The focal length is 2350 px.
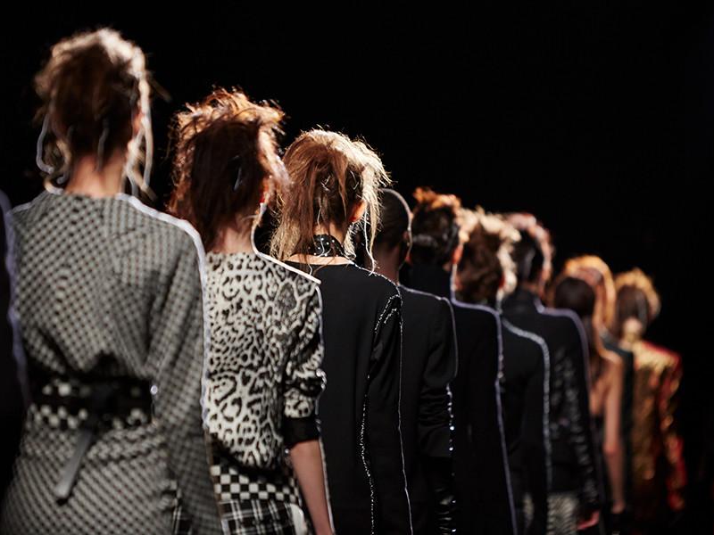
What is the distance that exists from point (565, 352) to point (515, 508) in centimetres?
120

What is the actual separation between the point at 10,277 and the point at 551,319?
6.84 metres

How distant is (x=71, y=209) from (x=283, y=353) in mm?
970

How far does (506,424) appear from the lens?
30.9 feet

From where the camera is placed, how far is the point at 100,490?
422cm

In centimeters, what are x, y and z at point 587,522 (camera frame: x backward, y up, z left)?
(-1058, -115, -104)

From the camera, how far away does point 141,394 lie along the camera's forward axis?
4.34m

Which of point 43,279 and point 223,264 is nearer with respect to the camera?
point 43,279

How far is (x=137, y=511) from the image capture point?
4271 millimetres

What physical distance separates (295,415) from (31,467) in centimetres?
109

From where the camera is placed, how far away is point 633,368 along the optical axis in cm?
1348

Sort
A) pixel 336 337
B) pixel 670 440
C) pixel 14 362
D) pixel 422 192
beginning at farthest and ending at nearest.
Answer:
pixel 670 440, pixel 422 192, pixel 336 337, pixel 14 362

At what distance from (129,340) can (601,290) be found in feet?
28.6

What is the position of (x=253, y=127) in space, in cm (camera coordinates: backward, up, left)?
(-540, 32, 24)

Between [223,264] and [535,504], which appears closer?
[223,264]

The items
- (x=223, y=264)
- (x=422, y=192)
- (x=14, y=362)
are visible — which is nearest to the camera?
(x=14, y=362)

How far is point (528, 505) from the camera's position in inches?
383

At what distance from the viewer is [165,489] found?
4330 mm

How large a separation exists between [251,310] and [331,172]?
5.00ft

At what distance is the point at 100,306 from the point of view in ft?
14.1

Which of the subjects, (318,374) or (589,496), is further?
(589,496)

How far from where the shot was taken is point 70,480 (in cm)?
418

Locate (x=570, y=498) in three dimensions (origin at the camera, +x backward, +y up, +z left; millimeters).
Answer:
(-10717, -1054, -973)
